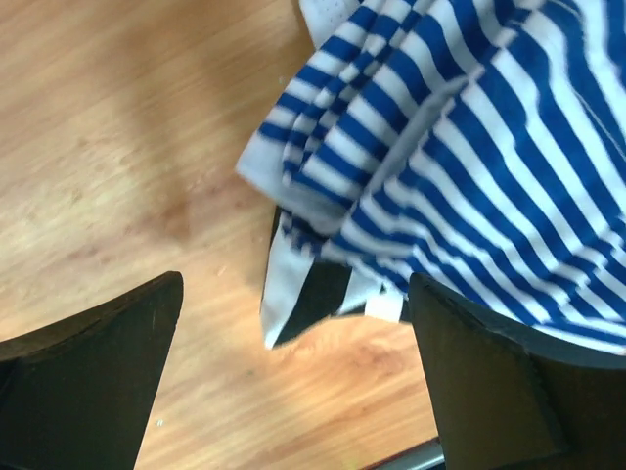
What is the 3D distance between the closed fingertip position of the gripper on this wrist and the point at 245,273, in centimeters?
3.4

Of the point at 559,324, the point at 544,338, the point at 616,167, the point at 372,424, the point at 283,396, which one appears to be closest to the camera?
the point at 544,338

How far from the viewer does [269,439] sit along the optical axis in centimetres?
24.9

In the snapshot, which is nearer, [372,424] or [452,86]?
[452,86]

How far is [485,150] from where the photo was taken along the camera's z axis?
10.0 cm

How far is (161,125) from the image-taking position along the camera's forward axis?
133 mm

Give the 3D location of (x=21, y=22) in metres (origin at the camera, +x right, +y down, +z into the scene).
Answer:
(-0.085, -0.062, 0.111)

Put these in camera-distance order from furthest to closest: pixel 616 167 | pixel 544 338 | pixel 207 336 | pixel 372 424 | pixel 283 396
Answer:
1. pixel 372 424
2. pixel 283 396
3. pixel 207 336
4. pixel 616 167
5. pixel 544 338

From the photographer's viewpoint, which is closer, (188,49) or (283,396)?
(188,49)

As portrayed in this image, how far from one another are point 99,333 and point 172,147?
0.072 metres

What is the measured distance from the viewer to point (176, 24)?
0.388 ft

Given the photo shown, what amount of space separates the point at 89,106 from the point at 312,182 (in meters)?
0.082

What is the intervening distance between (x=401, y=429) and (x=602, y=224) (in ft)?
0.678

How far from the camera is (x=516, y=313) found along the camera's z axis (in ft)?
0.477

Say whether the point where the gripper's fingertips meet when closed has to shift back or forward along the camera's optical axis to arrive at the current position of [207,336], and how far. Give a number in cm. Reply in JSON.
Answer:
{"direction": "forward", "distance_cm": 4.2}

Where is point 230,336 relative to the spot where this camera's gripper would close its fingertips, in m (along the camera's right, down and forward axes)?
(-0.034, 0.033, 0.044)

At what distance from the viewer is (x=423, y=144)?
10.0 cm

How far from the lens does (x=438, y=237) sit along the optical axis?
0.406ft

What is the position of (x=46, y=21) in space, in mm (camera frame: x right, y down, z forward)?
(-78, -63, 112)

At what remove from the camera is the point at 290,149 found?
108mm

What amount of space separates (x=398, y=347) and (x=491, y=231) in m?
0.118

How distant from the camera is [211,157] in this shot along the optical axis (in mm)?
143

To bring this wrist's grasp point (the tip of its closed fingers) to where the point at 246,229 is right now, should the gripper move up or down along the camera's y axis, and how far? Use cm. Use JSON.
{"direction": "up", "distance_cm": 2.1}

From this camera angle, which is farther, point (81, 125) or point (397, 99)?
point (81, 125)

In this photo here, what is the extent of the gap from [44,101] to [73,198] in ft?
0.116

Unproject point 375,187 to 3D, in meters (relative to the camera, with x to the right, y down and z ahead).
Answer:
(0.018, -0.013, 0.107)

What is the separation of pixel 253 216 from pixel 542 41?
0.112 metres
